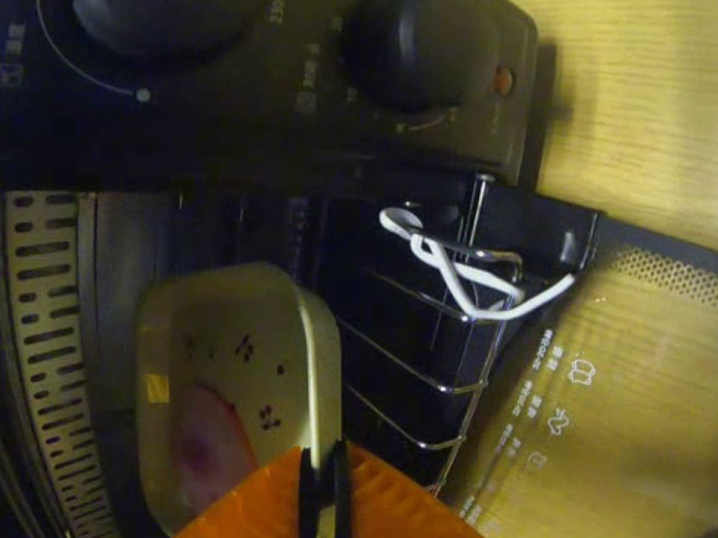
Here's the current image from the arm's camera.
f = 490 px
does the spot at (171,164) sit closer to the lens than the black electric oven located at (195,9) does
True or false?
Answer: False
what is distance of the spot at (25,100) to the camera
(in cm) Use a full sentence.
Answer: From where the picture was taken, the spot at (25,100) is about 6.3 centimeters away.
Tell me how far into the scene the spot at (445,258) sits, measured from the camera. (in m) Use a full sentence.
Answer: The spot at (445,258) appears at a camera distance of 0.121 meters.
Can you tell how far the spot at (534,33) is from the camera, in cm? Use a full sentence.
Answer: In this image, the depth of the spot at (534,33) is roughly 13.4 centimeters.
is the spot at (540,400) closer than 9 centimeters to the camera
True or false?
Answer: False
